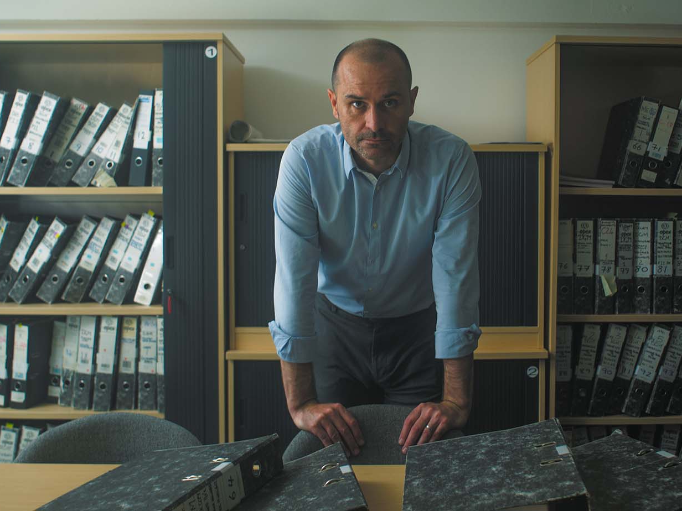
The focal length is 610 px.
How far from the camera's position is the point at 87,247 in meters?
2.41

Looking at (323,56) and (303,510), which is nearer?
(303,510)

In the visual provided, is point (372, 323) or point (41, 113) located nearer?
point (372, 323)

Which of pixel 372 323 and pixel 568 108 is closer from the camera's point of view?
pixel 372 323

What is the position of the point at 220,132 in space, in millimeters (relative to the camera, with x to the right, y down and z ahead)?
(-418, -429, 2173)

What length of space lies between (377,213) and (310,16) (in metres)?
1.23

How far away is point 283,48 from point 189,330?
119cm

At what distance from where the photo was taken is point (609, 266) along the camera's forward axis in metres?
2.24

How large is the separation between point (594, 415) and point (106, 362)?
1.87 meters

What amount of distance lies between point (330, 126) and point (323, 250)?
0.34m

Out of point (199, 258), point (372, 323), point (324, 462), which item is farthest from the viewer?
point (199, 258)

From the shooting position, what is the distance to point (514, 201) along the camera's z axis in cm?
217

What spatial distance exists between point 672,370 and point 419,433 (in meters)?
1.50

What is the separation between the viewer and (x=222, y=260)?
219cm

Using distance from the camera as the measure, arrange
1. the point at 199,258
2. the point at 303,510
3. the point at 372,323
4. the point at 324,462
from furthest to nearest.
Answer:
1. the point at 199,258
2. the point at 372,323
3. the point at 324,462
4. the point at 303,510

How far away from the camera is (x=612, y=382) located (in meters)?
2.29

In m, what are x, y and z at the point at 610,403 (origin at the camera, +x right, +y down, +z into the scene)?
(1.03, 0.57, 2.29)

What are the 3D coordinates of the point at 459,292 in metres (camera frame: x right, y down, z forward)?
(0.29, 0.09, 1.47)

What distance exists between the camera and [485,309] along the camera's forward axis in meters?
2.21

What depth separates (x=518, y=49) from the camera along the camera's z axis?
2.48 meters

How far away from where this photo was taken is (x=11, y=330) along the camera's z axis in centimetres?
244

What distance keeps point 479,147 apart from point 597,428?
125 cm

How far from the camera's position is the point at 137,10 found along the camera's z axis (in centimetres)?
252
